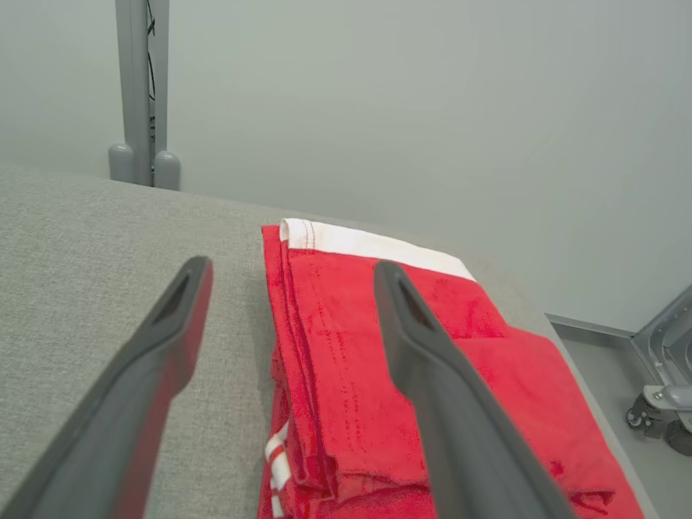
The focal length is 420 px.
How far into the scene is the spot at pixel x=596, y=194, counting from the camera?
28.4 inches.
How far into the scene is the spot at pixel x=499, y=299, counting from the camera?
14.6 inches.
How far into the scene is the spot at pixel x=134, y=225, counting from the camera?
12.0 inches.
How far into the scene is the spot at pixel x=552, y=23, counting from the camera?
21.2 inches.
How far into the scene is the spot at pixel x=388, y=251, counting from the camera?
10.7 inches.
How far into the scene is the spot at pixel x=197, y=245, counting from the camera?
12.1 inches.
